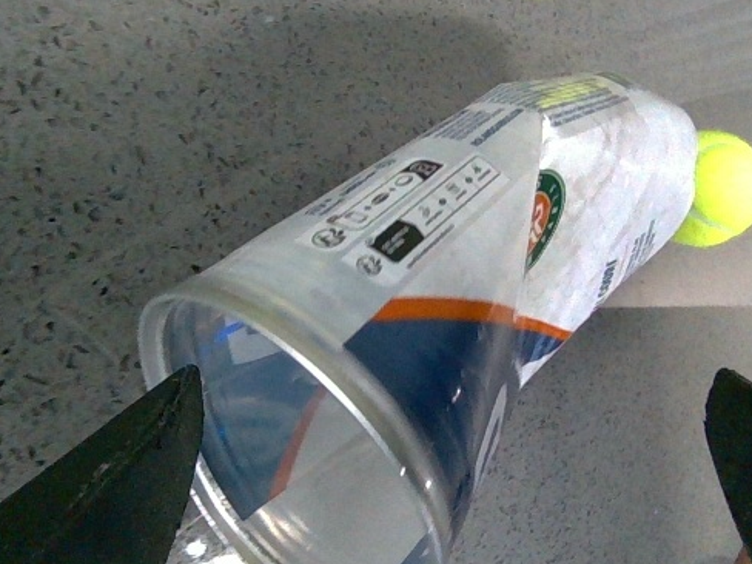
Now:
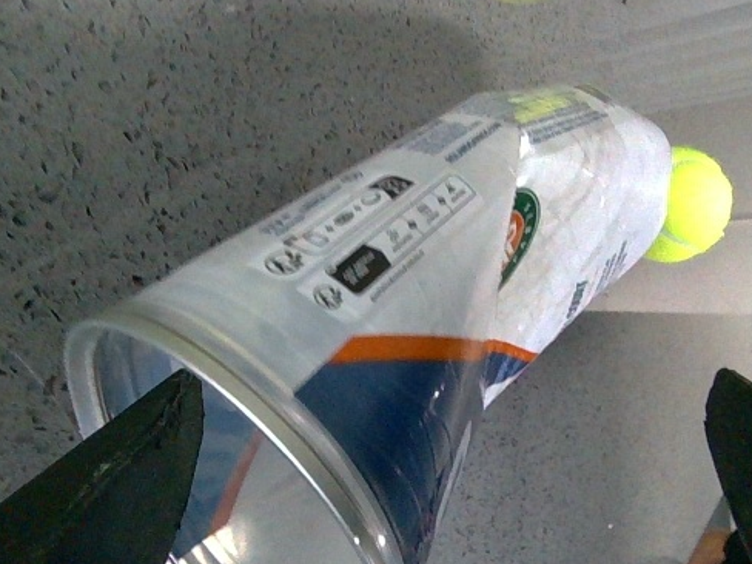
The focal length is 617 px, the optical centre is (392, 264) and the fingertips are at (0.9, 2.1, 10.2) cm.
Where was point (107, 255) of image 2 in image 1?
[168, 246]
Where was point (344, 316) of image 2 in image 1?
[384, 281]
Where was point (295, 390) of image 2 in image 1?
[343, 342]
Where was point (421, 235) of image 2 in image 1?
[451, 210]
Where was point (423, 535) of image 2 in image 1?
[464, 481]
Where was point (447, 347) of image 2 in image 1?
[479, 310]
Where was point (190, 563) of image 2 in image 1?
[254, 523]
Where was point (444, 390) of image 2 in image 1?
[478, 348]
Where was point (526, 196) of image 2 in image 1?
[551, 178]
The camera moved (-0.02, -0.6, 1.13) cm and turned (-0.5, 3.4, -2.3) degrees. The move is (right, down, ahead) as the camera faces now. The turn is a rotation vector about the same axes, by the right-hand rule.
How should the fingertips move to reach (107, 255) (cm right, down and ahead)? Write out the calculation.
Same point in image 1: (168, 246)
Lens distortion: small
With the camera's turn undone = (168, 246) rotated by (0.5, -3.4, 2.3) degrees = (127, 230)
Shift in y = 230 - 255 = -25 px
Pixels from centre = 230 - 264 = -34 px
Depth = (focal length × move down - pixels from centre × move ahead) / shift = (617 × (-0.6) - (-34) × 1.13) / (-25) = (-370.2 - (-38.42)) / (-25) = -331.78 / (-25) = 13.3 cm
Right of the camera = (x - centre x) × depth / focal length = (107 - 392) × 13.3 / 617 = -6.1 cm
Down from the camera = (y - centre y) × depth / focal length = (255 - 264) × 13.3 / 617 = -0.2 cm
Offset = (right, down, depth) - fingertips = (-6.1, -0.2, 13.3) - (0.9, 2.1, 10.2) = (-7.0, -2.3, 3.1) cm
Between the fingers? no
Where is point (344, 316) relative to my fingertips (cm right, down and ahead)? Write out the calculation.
Same point in image 1: (384, 281)
Lens distortion: small
With the camera's turn undone = (384, 281) rotated by (0.5, -3.4, 2.3) degrees = (347, 275)
Shift in y = 275 - 316 = -41 px
Pixels from centre = 275 - 264 = 11 px
Depth = (focal length × move down - pixels from centre × move ahead) / shift = (617 × (-0.6) - 11 × 1.13) / (-41) = (-370.2 - 12.43) / (-41) = -382.63 / (-41) = 9.3 cm
Right of the camera = (x - centre x) × depth / focal length = (344 - 392) × 9.3 / 617 = -0.7 cm
Down from the camera = (y - centre y) × depth / focal length = (316 - 264) × 9.3 / 617 = 0.8 cm
Offset = (right, down, depth) - fingertips = (-0.7, 0.8, 9.3) - (0.9, 2.1, 10.2) = (-1.6, -1.3, -0.9) cm
Between the fingers? maybe
